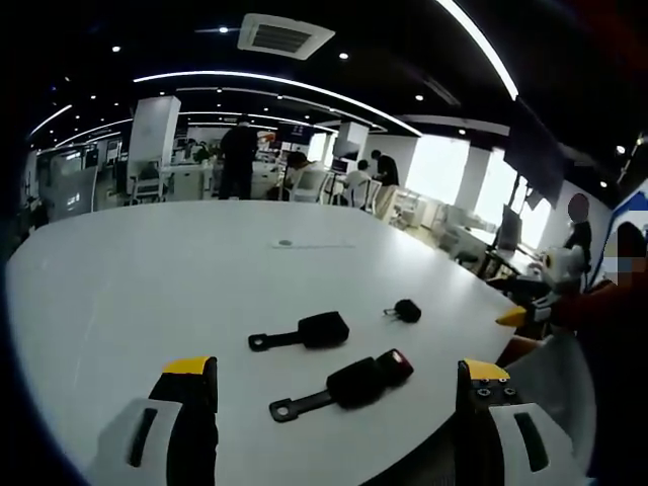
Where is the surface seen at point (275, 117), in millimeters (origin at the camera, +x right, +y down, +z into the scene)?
(-1702, -4075, 5059)

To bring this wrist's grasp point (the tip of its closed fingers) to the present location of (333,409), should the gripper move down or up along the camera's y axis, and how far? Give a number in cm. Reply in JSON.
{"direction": "down", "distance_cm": 13.1}

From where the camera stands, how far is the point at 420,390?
264 millimetres

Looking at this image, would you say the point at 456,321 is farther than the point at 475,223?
No

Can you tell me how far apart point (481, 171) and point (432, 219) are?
5.510 feet

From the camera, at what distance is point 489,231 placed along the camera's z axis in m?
3.231

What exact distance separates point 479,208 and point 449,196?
0.815m

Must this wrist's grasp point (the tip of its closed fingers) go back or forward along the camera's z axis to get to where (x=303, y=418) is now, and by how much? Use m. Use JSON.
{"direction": "forward", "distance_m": 0.087}

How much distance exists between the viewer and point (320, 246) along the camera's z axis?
678 mm

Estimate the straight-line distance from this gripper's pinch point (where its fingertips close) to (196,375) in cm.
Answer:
7.9

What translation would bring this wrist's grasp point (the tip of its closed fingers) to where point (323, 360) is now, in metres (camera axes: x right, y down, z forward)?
(-0.020, 0.093, 0.178)

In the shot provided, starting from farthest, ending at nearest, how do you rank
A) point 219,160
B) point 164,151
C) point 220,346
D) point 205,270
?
point 164,151 → point 219,160 → point 205,270 → point 220,346

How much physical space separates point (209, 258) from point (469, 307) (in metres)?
0.715

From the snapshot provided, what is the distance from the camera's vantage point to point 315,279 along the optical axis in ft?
1.618

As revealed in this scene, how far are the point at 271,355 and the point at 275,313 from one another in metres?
0.096

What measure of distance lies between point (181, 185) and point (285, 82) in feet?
10.068

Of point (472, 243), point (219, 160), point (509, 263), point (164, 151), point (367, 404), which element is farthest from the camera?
point (164, 151)

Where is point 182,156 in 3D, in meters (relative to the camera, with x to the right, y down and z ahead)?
(-3.321, -2.240, 3.414)

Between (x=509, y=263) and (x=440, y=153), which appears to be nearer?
(x=509, y=263)

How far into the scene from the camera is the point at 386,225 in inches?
44.99

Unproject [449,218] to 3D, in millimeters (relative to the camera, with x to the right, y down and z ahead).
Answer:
(1577, -563, 2628)

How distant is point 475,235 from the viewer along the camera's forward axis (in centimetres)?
216.1

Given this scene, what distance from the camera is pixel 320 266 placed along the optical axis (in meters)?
0.558

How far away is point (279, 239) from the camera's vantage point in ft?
2.164

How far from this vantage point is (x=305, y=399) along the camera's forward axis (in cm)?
22.4

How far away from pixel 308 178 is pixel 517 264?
2.430 metres

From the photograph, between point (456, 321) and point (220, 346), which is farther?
point (456, 321)
